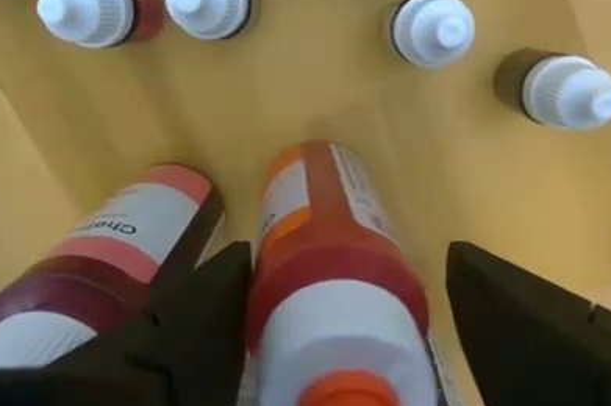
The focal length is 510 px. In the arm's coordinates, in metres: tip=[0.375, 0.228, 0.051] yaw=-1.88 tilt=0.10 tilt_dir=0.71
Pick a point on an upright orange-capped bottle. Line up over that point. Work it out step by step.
Upright orange-capped bottle: at (332, 264)
Spot straight below the gripper: (350, 258)
Error right in the image ≈ -0.004 m
Error up in the image ≈ 0.011 m
Image right, in the arm's axes = (cos(yaw), sin(yaw)) = (cos(-1.88), sin(-1.88)) = (-0.304, -0.953)
Image up, in the arm's axes = (-sin(yaw), cos(yaw)) = (0.953, -0.304)
Move = error right × image right + error up × image up = -0.004 × (-0.304, -0.953) + 0.011 × (0.953, -0.304) = (0.012, 0.000) m
New position = tip + move = (0.375, 0.228) + (0.012, 0.000) = (0.387, 0.228) m
Length of the move = √(0.012² + 0.000²) = 0.012 m
Lined up before moving (within 0.02 m)? 0.012 < 0.02, so yes
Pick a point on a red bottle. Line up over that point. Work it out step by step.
Red bottle: at (99, 264)
Spot straight below the gripper: (350, 258)
Error right in the image ≈ -0.052 m
Error up in the image ≈ 0.001 m
Image right, in the arm's axes = (cos(yaw), sin(yaw)) = (cos(-1.88), sin(-1.88)) = (-0.304, -0.953)
Image up, in the arm's axes = (-sin(yaw), cos(yaw)) = (0.953, -0.304)
Move = error right × image right + error up × image up = -0.052 × (-0.304, -0.953) + 0.001 × (0.953, -0.304) = (0.017, 0.049) m
New position = tip + move = (0.375, 0.228) + (0.017, 0.049) = (0.392, 0.277) m
Length of the move = √(0.017² + 0.049²) = 0.052 m
Lined up before moving (within 0.02 m)? 0.052 ≥ 0.02, so no
